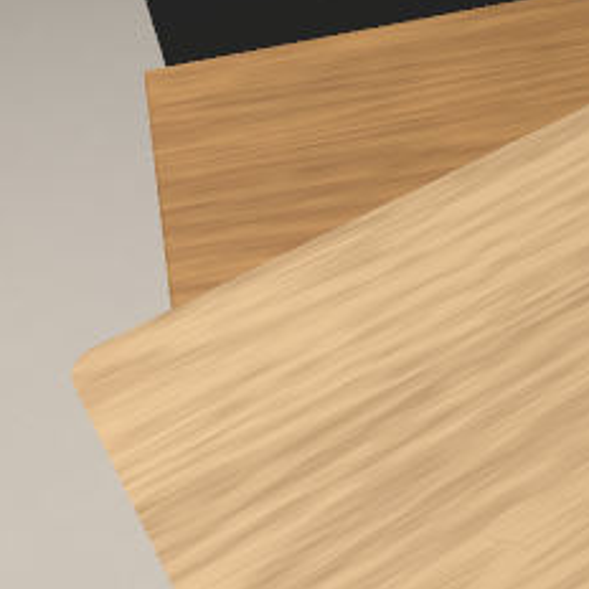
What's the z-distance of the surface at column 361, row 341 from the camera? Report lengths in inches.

I'd say 12.3 in.

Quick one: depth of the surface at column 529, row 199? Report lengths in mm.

Estimated at 350 mm.

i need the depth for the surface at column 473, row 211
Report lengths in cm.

Around 35.0 cm.

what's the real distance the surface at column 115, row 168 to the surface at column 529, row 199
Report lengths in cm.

roughly 109.9 cm

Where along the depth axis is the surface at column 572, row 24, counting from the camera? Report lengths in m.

It's 0.425 m away.

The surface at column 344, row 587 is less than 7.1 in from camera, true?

nope

